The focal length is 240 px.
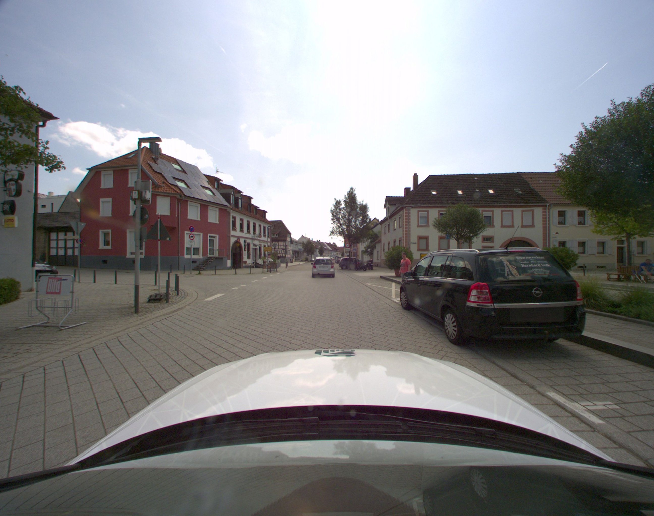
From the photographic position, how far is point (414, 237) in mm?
27137

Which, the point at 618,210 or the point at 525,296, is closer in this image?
the point at 525,296

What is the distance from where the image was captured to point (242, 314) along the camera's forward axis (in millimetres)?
6601

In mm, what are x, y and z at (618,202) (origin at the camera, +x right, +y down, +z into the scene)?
(5615, -1047, 4786)

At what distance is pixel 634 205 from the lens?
5.11m

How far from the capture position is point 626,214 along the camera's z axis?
5203mm

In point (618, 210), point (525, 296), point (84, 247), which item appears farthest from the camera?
point (84, 247)

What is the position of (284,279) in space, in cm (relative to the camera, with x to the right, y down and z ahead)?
(-322, 155, 1670)

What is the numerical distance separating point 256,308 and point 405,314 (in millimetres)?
4262

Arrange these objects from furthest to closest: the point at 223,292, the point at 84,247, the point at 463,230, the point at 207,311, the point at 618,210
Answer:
the point at 84,247 → the point at 463,230 → the point at 223,292 → the point at 207,311 → the point at 618,210

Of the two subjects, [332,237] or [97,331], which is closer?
[97,331]

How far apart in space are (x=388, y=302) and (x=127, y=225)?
91.8 ft

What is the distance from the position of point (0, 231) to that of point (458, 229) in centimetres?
1896

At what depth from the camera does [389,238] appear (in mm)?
34035

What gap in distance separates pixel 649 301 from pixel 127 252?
33.0m

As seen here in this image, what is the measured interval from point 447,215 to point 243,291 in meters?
10.3

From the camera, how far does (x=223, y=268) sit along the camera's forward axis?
99.6 feet

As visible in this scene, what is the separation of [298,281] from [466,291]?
41.5 feet

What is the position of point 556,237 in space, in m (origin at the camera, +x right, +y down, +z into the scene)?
(23.47, -1.95, 25.49)

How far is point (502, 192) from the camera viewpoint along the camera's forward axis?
27.3 m

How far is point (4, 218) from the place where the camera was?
9.58 meters

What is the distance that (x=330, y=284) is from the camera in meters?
13.6

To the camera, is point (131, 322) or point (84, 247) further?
point (84, 247)
